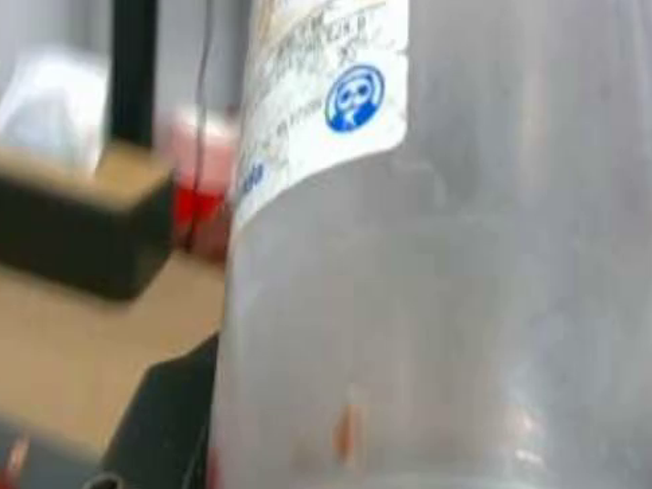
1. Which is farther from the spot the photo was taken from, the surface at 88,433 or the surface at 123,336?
The surface at 123,336
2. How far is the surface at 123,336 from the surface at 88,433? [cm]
7.7 centimeters
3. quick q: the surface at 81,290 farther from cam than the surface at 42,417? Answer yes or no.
Yes
